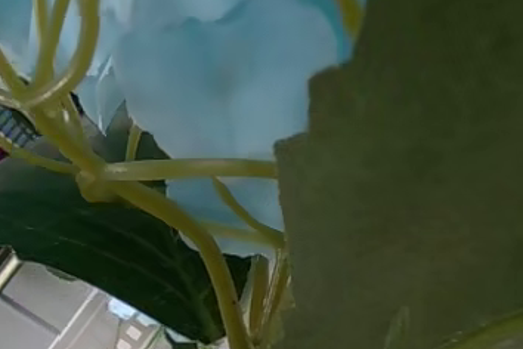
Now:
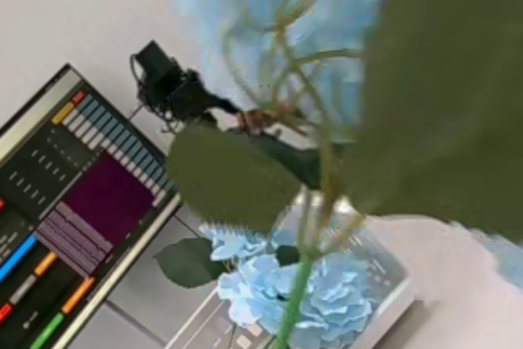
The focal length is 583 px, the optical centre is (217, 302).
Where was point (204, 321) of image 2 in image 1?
[93, 313]
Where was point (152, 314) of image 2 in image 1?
[51, 307]
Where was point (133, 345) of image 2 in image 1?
[32, 339]
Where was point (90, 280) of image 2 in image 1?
out of view
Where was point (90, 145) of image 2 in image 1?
out of view
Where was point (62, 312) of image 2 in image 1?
out of view
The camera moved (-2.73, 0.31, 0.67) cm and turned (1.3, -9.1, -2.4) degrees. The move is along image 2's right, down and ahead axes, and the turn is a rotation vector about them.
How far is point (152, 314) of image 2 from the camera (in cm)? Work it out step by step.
In image 1: (51, 307)
Lens distortion: small
Without the rotation = (51, 307) rotated by (-1.3, 9.1, 2.4) degrees = (147, 315)
Disparity in x = 147 - 152 = -5 px, too small to triangulate
Depth by eye ≈ 246.2 cm
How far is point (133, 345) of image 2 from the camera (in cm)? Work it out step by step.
In image 1: (32, 339)
Lens distortion: small
Without the rotation = (32, 339) rotated by (-1.3, 9.1, 2.4) degrees = (128, 345)
Disparity in x = 128 - 133 = -5 px, too small to triangulate
Depth by eye ≈ 250.6 cm
